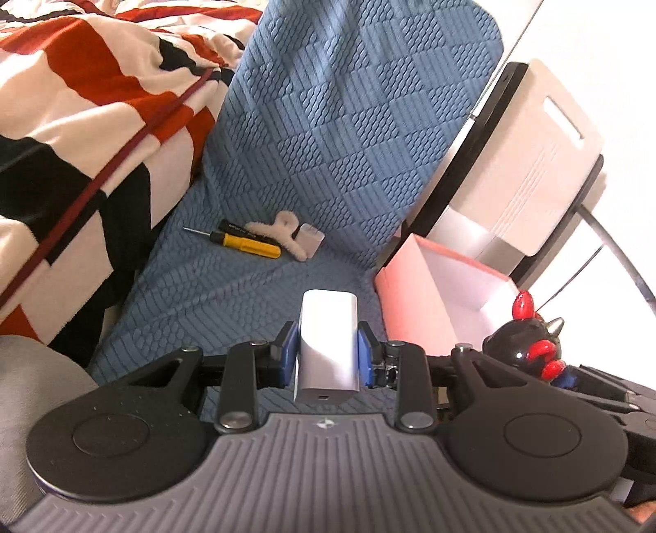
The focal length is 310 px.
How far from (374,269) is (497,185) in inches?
11.67

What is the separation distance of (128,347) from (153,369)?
0.896 ft

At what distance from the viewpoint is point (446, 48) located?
1.229ft

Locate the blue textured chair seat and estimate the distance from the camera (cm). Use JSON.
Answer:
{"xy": [230, 295], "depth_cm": 40.6}

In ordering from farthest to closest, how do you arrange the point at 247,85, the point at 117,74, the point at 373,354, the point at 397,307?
the point at 397,307, the point at 247,85, the point at 117,74, the point at 373,354

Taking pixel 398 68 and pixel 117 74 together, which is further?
pixel 398 68

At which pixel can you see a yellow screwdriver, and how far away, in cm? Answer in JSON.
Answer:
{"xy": [246, 244], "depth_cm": 48.0}

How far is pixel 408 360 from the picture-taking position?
0.090 meters

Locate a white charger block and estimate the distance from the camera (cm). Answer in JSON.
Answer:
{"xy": [328, 340], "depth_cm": 13.1}

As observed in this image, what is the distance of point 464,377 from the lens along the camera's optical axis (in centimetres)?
7.6

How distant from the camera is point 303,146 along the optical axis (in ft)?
1.539

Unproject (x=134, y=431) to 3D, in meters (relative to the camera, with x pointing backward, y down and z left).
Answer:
(-0.048, 0.038, 0.042)

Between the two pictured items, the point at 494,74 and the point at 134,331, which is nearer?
the point at 134,331

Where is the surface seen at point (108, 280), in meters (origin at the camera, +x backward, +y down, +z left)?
(-0.283, 0.027, 0.249)

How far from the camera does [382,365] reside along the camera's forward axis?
10.0cm

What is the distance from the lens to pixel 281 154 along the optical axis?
1.556 ft

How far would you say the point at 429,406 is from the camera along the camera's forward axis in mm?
64

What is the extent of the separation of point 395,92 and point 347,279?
334 millimetres

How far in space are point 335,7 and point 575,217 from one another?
724 millimetres

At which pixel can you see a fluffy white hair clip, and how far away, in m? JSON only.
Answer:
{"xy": [279, 230], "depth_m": 0.510}

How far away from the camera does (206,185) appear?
1.533ft
